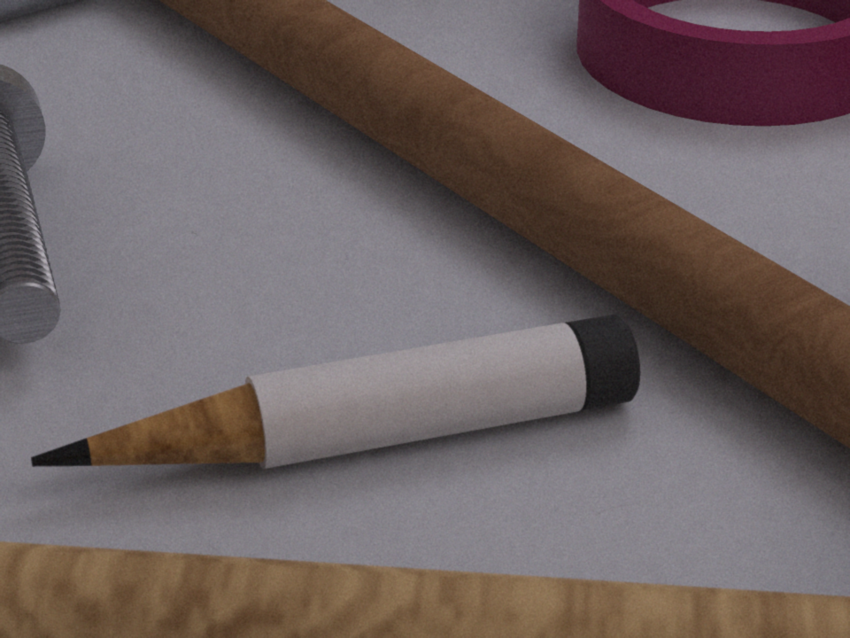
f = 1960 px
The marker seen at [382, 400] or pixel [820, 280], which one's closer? the marker seen at [382, 400]
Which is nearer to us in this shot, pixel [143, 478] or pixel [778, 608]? pixel [778, 608]
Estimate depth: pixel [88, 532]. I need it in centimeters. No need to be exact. 38 cm
